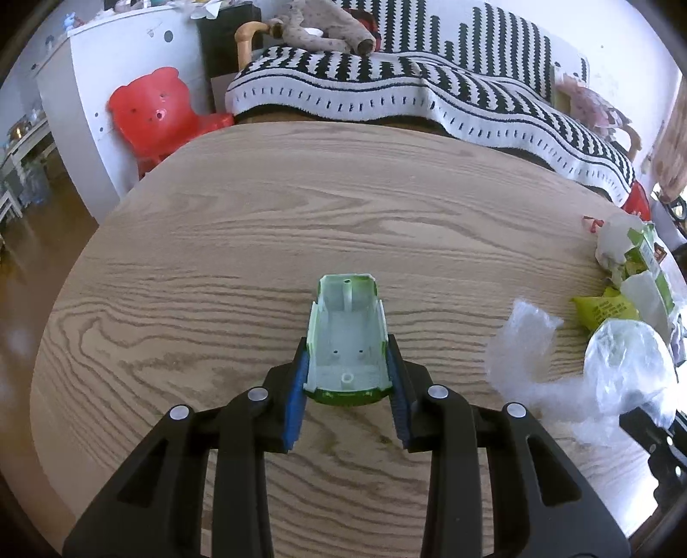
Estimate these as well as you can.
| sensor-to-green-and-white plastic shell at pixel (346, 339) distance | 4.7 inches. |
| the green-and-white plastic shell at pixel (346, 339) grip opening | 1.4 inches. |
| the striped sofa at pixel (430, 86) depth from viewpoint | 23.1 inches. |
